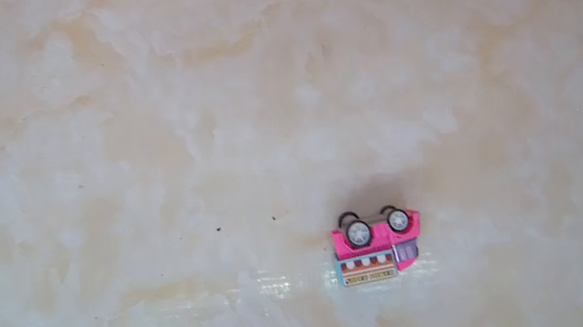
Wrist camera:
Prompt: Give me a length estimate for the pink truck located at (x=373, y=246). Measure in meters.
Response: 0.043 metres.

